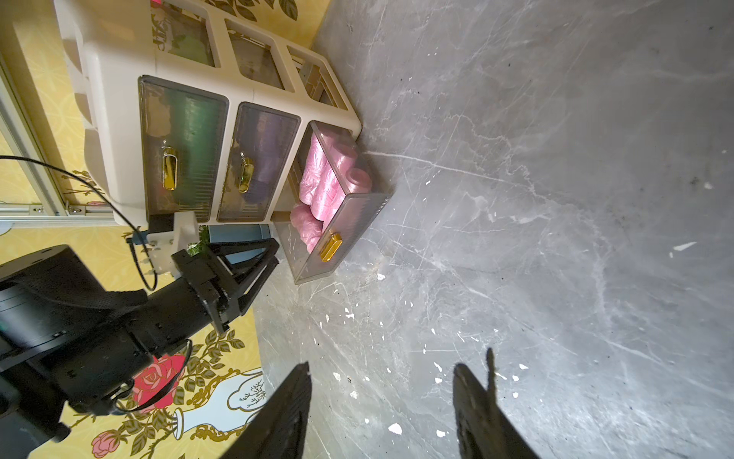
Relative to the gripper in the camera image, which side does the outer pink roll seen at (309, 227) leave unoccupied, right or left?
right

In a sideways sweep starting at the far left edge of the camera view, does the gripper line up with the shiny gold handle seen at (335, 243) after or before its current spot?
before

